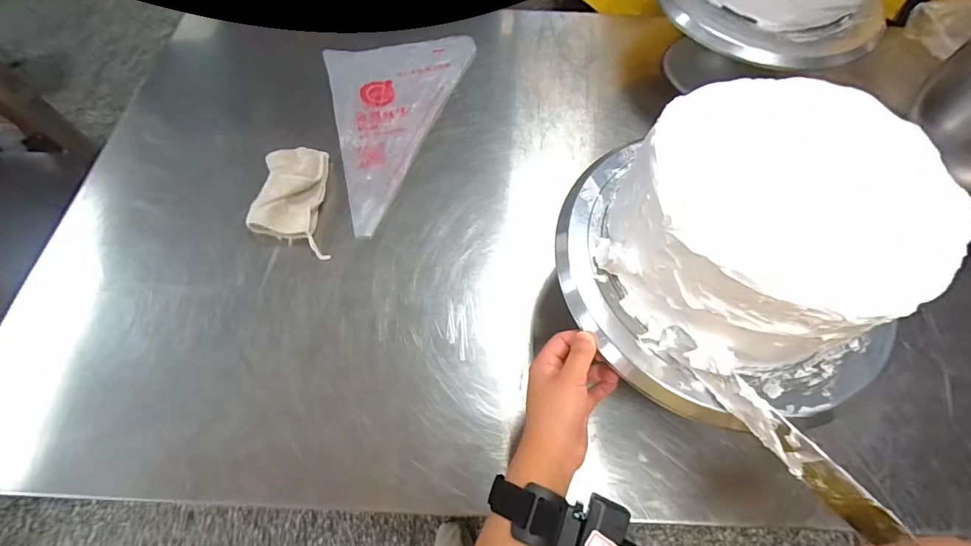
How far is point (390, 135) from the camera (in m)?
0.622
